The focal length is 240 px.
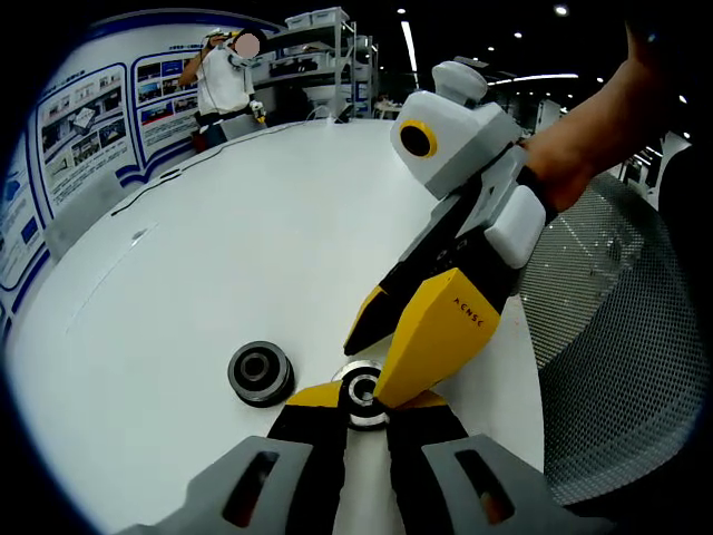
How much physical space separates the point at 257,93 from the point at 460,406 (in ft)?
9.801

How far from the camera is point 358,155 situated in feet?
1.785

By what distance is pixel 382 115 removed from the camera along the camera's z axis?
3710 millimetres

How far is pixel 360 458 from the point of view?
0.344ft

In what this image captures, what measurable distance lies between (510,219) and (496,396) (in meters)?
0.125

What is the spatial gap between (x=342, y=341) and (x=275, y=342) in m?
0.051

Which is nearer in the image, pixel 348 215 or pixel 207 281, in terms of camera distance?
pixel 207 281

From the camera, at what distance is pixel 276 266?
0.227 metres

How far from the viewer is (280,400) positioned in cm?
12.6

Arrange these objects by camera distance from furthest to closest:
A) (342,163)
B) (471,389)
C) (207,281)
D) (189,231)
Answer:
(342,163) → (189,231) → (207,281) → (471,389)

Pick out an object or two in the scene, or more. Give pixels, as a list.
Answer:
- mesh chair (602,334)

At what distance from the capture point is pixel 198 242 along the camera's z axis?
0.869 ft

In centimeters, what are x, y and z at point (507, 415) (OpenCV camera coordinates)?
(9.9, 9.7, 11.6)

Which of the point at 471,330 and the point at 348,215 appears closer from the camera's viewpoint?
the point at 471,330

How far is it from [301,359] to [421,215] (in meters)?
0.239

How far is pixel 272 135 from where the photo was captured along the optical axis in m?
0.943

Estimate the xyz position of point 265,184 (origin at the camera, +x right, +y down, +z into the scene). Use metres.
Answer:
(-0.184, -0.170, 0.403)

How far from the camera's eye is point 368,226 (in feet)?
0.923
